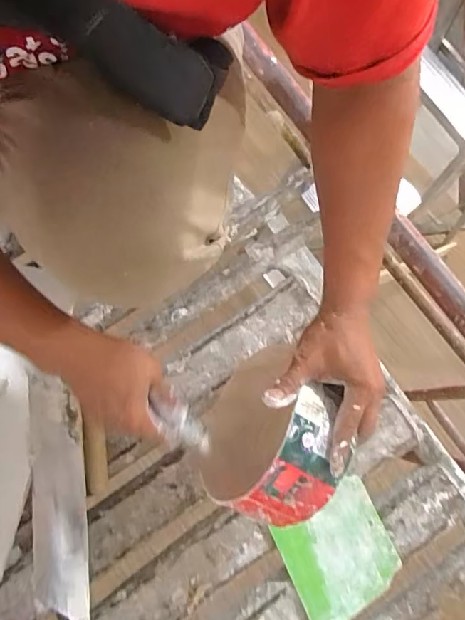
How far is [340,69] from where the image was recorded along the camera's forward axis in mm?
331

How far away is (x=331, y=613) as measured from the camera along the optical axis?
0.576 meters

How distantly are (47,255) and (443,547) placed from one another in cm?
58.5

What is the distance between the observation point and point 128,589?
0.588 m

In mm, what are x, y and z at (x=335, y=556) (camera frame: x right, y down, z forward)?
(120, 289, 590)

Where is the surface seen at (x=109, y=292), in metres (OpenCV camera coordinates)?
(-0.079, -0.011, 0.309)

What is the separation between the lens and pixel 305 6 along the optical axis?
0.862ft

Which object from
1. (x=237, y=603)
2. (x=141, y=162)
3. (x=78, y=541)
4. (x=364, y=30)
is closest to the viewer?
(x=141, y=162)

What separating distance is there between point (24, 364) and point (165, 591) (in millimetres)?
320

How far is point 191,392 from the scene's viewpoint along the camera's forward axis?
63.4 centimetres

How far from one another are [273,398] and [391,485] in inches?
10.38

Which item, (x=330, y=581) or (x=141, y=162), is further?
(x=330, y=581)

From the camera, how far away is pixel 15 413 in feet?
1.994

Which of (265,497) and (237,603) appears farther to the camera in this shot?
(237,603)

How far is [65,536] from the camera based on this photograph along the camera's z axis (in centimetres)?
54.4

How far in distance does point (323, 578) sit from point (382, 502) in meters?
0.111

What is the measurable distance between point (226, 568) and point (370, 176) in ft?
1.560

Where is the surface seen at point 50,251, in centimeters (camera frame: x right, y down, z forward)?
(-10.7, -3.4, 28.1)

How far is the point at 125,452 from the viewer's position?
613 millimetres

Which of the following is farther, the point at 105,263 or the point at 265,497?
the point at 265,497

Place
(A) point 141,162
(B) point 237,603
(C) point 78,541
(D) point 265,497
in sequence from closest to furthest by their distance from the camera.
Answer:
(A) point 141,162 < (D) point 265,497 < (C) point 78,541 < (B) point 237,603

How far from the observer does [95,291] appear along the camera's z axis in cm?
30.7

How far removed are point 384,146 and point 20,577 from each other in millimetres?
622
